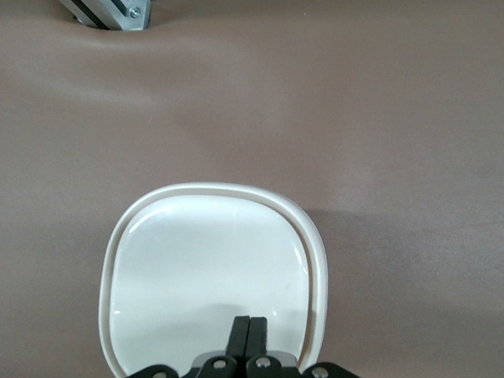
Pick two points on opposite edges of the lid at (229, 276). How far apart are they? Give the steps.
Physical span ≈ 12.5 cm
Edges: (102, 283), (326, 271)
Span in pixels = sqrt((326 - 102)^2 + (283 - 271)^2) = 224 px
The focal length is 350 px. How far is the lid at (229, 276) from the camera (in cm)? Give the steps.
Distance from the camera = focal length * physical span / span in pixels = 350 * 12.5 / 224 = 19.5 cm
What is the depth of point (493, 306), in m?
0.29
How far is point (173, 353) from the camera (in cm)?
18.8
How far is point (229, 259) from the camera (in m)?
0.18
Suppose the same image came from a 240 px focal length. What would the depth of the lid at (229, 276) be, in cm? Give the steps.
Distance from the camera = focal length * physical span / span in pixels = 240 * 12.5 / 224 = 13.4 cm
